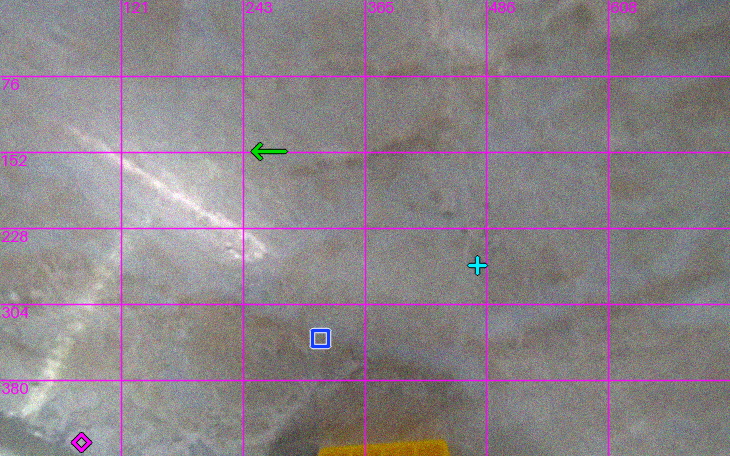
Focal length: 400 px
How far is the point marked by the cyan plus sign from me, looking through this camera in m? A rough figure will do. Around 0.08m
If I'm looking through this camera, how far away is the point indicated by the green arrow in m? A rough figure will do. Around 0.08m
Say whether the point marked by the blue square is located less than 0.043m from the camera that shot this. Nope
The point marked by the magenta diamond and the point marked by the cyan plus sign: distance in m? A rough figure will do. Around 0.10m
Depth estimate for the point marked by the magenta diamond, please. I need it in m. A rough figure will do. Around 0.09m
